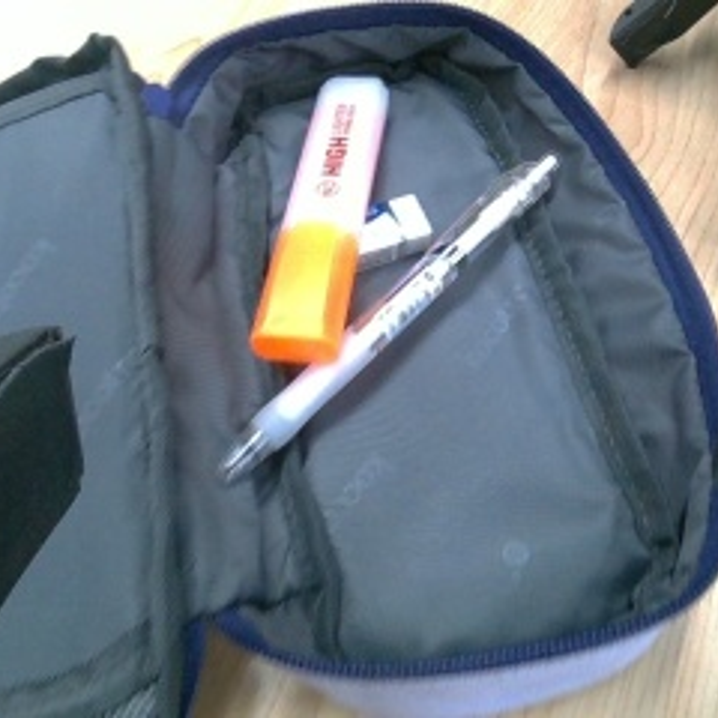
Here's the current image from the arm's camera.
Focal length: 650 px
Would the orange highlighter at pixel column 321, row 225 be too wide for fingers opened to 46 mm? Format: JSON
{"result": false}

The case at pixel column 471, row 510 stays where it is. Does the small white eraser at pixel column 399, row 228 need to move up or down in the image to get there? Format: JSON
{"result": "down"}

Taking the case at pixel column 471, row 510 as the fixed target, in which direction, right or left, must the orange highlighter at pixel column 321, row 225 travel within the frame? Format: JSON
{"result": "right"}

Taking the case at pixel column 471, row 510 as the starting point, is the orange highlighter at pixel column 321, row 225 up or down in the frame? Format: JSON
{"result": "up"}

